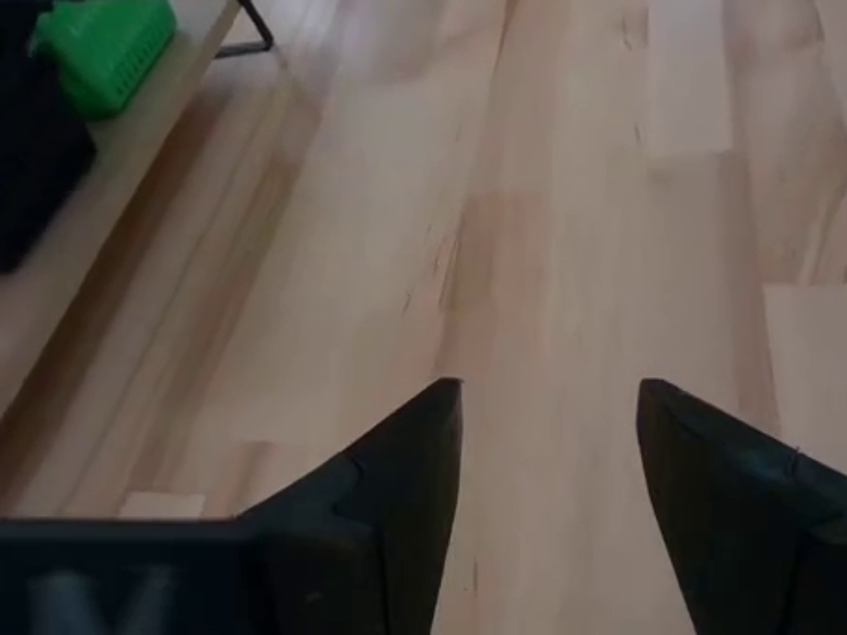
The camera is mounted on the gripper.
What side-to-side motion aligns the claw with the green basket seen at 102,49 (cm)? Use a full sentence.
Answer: The left/right gap between the gripper fingers and the green basket seen at 102,49 measures 23.5 centimetres left.
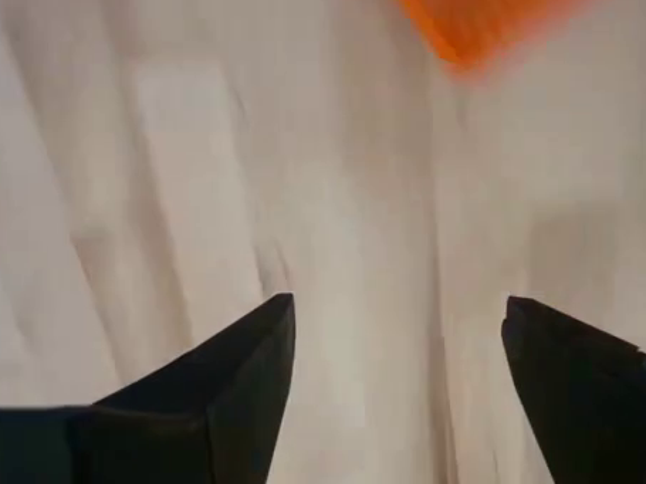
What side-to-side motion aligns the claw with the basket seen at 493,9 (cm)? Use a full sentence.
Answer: The left/right gap between the gripper fingers and the basket seen at 493,9 measures 4.6 centimetres right.
